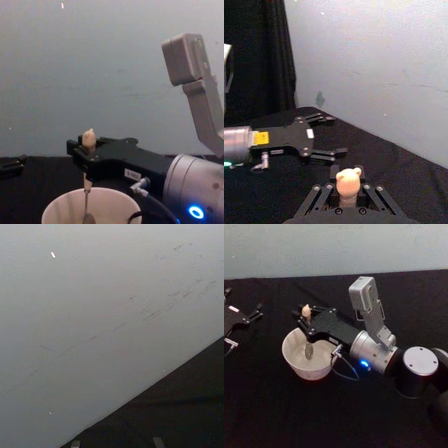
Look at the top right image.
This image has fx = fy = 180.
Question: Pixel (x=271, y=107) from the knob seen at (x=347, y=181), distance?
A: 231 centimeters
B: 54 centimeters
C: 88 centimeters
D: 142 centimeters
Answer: C

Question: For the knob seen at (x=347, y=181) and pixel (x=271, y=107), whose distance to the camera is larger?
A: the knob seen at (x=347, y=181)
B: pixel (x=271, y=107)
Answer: B

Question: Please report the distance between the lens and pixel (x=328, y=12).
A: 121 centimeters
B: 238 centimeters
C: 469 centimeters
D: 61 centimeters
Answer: D

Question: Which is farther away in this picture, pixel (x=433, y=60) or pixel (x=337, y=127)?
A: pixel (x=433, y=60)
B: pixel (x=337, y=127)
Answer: B

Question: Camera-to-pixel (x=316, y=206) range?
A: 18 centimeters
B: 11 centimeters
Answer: B

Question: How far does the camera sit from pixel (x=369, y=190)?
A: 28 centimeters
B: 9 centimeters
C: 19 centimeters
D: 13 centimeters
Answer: D

